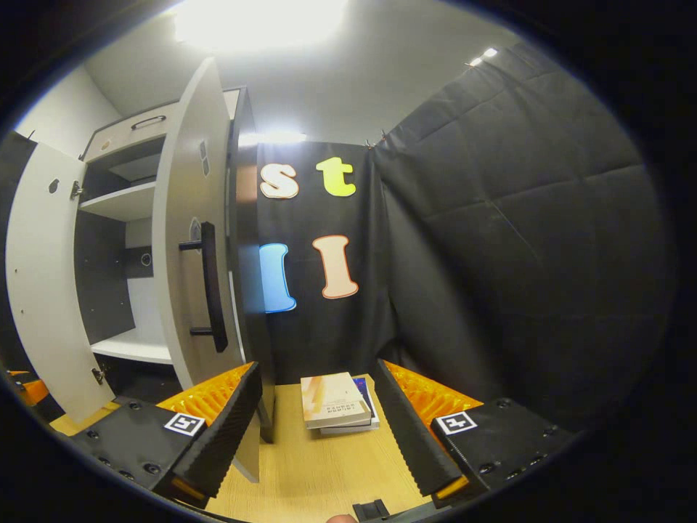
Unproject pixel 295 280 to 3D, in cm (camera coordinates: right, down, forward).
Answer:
(-23.1, 9.1, 98.3)

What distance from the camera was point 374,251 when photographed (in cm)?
116.1

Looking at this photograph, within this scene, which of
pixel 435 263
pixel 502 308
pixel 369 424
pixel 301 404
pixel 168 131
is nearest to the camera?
pixel 168 131

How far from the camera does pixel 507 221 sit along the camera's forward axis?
57.5 centimetres

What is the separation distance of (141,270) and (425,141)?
1.27 metres

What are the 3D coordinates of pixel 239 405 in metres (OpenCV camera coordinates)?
(-0.054, 0.087, 0.090)

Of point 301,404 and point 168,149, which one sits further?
point 301,404

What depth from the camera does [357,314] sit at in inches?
42.59

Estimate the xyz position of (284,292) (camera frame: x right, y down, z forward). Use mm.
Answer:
(-250, 137, 872)

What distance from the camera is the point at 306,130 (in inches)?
50.96

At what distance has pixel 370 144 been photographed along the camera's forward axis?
1383mm

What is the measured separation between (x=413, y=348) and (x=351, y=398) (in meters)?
0.49

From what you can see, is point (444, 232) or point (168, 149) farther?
point (444, 232)

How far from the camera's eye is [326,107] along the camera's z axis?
1339mm

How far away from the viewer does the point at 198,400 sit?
0.252 ft

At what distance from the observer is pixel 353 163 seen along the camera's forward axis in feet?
4.12

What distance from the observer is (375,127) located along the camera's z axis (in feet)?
4.48

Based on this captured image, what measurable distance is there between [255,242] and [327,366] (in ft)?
2.44

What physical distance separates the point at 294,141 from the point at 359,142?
0.47m

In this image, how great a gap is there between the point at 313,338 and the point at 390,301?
16.93 inches

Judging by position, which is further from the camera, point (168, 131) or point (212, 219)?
point (212, 219)

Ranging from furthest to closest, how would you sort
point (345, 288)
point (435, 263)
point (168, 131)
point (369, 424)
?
point (345, 288), point (435, 263), point (369, 424), point (168, 131)

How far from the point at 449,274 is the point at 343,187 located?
2.446 feet
